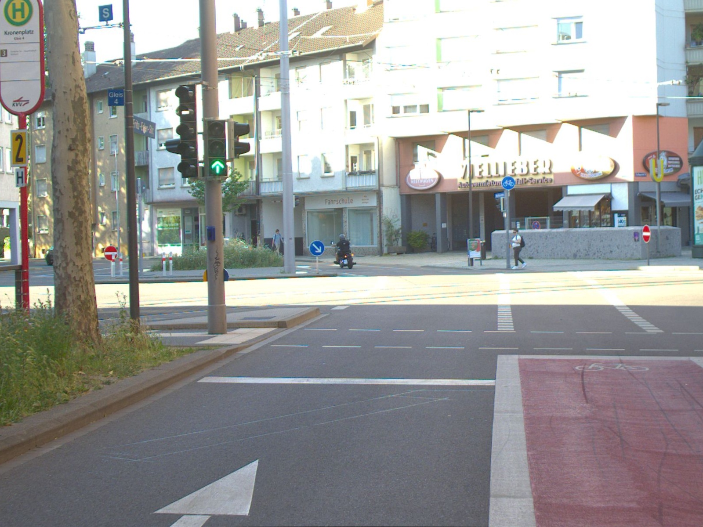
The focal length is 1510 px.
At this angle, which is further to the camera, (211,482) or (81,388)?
(81,388)

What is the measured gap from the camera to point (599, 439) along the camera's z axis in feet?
36.5

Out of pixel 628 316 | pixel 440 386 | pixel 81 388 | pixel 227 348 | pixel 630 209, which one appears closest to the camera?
pixel 81 388

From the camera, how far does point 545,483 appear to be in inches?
362

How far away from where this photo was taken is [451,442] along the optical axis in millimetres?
10921

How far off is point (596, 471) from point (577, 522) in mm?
1779

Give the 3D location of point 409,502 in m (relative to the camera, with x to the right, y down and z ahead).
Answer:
(0.33, 1.35, 8.55)

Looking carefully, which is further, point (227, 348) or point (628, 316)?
point (628, 316)

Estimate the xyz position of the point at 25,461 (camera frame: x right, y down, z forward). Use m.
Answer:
(-2.17, 1.31, 10.03)

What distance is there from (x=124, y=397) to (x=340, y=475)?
393 centimetres

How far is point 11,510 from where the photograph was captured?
26.8 feet

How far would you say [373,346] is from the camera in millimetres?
19270

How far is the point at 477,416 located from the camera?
40.7ft

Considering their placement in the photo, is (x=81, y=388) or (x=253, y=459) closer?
(x=253, y=459)

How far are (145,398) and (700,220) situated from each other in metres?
68.8

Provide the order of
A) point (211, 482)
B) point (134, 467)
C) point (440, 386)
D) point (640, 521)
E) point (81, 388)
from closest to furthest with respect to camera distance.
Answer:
point (640, 521), point (211, 482), point (134, 467), point (81, 388), point (440, 386)

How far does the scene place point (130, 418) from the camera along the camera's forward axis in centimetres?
1228

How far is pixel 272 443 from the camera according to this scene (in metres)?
10.9

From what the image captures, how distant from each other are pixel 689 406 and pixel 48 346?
5.77m

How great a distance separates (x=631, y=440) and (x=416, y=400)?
2.98 m

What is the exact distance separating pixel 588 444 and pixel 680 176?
226 feet

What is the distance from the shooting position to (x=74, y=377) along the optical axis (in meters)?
13.2

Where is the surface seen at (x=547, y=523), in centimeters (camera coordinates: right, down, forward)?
(104, 137, 797)
